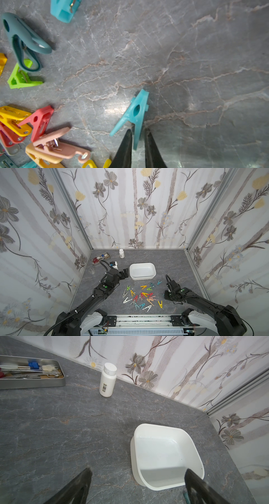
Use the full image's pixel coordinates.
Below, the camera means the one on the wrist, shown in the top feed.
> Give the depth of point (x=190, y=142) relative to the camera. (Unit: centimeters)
I'd estimate 8.7 cm.
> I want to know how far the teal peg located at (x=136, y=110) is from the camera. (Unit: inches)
Maybe 3.4 in.
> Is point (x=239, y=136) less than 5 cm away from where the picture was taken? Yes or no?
No
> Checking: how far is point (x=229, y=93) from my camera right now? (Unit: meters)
I'd say 0.072 m.
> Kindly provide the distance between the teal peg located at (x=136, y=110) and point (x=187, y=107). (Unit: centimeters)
About 4.5 cm, straight-line.
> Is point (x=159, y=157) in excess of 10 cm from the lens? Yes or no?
No
